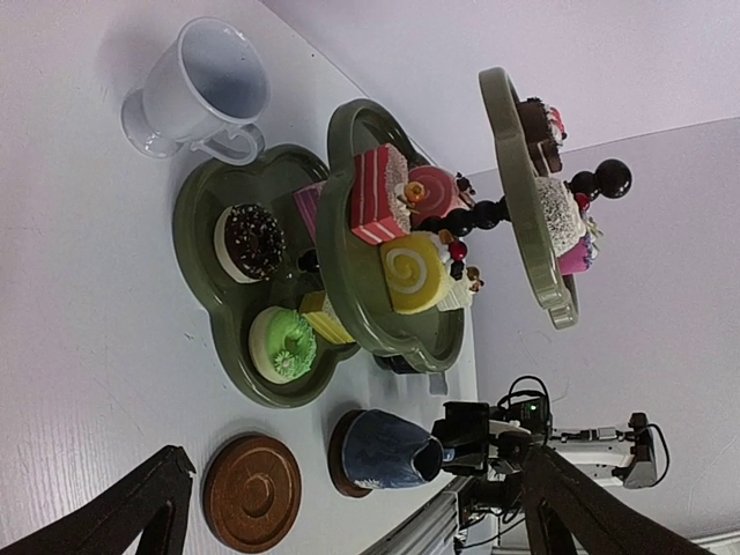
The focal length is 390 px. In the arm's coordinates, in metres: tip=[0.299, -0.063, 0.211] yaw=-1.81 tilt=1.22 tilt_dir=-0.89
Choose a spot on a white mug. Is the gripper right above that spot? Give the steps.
White mug: pixel (193, 98)
Spot straight below the gripper: (79, 421)
Offset right in the picture ≈ -0.011 m, ignoring height (the point only appears right of the landing spot because of the viewpoint)
Offset up in the picture ≈ 0.194 m
Picture right, in the arm's axes = (cos(yaw), sin(yaw)) = (cos(-1.81), sin(-1.81)) = (-0.237, -0.972)
Picture up, in the arm's axes = (-sin(yaw), cos(yaw)) = (0.972, -0.237)
Move = offset right × picture right + offset up × picture up = -0.011 × (-0.237, -0.972) + 0.194 × (0.972, -0.237) = (0.191, -0.035) m
Goal = tip + move = (0.299, -0.063) + (0.191, -0.035) = (0.490, -0.098) m
Length of the move = √(0.191² + (-0.035)²) = 0.194 m
Lined up (within 0.02 m)? 0.194 ≥ 0.02, so no
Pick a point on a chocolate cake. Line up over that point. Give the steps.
Chocolate cake: pixel (248, 236)
Spot straight below the gripper: (79, 421)
Offset right in the picture ≈ 0.100 m
Offset up in the picture ≈ 0.161 m
Picture right, in the arm's axes = (cos(yaw), sin(yaw)) = (cos(-1.81), sin(-1.81)) = (-0.237, -0.972)
Picture up, in the arm's axes = (-sin(yaw), cos(yaw)) = (0.972, -0.237)
Move = offset right × picture right + offset up × picture up = 0.100 × (-0.237, -0.972) + 0.161 × (0.972, -0.237) = (0.133, -0.135) m
Goal = tip + move = (0.299, -0.063) + (0.133, -0.135) = (0.432, -0.198) m
Length of the move = √(0.133² + (-0.135)²) = 0.190 m
Lined up before moving (within 0.02 m)? 0.190 ≥ 0.02, so no
